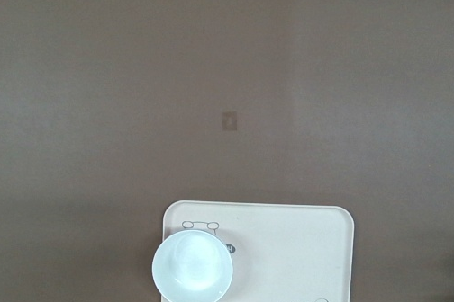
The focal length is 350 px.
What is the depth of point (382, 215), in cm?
56.5
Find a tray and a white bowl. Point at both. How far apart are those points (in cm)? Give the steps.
Tray: pixel (293, 249), depth ≈ 56.8 cm
White bowl: pixel (193, 268), depth ≈ 55.6 cm
Difference across the image ≈ 16.4 cm
Depth difference = 56.8 − 55.6 = 1.2 cm
Total distance = √(difference across the image² + depth difference²) = √(16.4² + 1.2²) = 16.4 cm
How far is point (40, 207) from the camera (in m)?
0.569
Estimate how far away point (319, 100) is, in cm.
55.4
